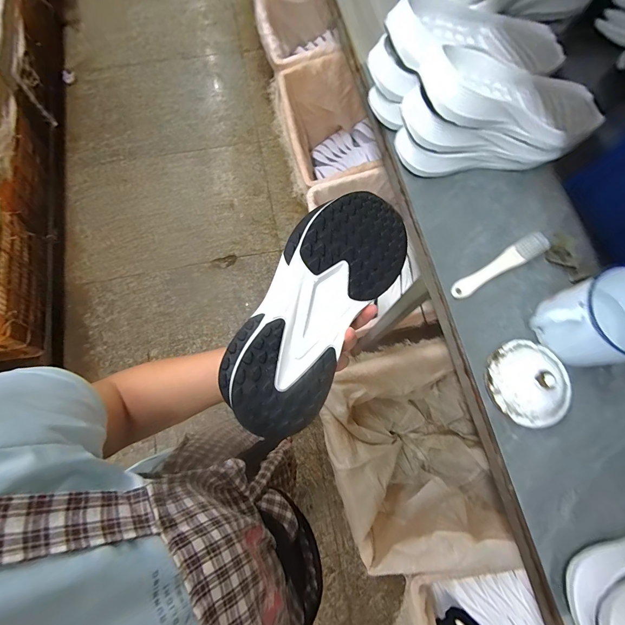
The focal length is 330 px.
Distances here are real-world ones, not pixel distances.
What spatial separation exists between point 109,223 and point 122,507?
64.54 inches

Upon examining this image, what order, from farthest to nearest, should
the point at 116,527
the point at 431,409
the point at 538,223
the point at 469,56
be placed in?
1. the point at 431,409
2. the point at 538,223
3. the point at 469,56
4. the point at 116,527

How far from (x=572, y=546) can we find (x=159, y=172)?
1.91m

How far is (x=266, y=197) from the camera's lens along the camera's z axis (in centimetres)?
158.5

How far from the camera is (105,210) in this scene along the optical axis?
153.6 cm

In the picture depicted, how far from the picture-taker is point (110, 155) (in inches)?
64.47

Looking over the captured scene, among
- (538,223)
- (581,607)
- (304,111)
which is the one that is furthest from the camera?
(304,111)

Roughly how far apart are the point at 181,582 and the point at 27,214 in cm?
145.3

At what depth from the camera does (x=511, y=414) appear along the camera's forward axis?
1.284ft

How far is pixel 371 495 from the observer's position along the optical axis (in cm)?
80.9

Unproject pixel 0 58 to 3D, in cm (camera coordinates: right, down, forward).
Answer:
(-105.6, -86.2, 110.4)

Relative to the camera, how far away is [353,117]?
4.337ft

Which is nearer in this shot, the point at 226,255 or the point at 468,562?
the point at 468,562

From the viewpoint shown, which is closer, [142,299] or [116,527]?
[116,527]

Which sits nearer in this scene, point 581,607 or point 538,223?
point 581,607

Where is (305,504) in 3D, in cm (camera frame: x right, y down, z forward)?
(-2.5, 71.2, 120.9)

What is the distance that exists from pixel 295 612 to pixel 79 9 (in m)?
2.79

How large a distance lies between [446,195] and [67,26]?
7.959 ft

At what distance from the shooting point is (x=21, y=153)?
1221mm

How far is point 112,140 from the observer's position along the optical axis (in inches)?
65.77

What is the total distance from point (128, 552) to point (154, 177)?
178.7 centimetres

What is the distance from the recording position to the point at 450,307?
442 mm

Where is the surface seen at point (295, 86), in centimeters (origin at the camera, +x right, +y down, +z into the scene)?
(-5.8, -79.0, 113.9)
